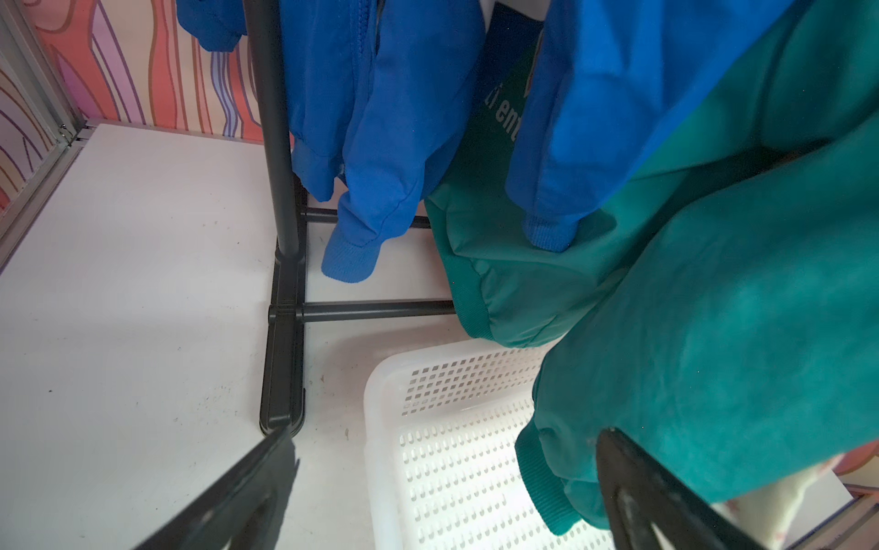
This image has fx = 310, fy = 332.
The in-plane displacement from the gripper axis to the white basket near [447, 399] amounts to 0.7 cm to the right and 19.4 cm down.
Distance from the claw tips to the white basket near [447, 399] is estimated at 27.1 cm.
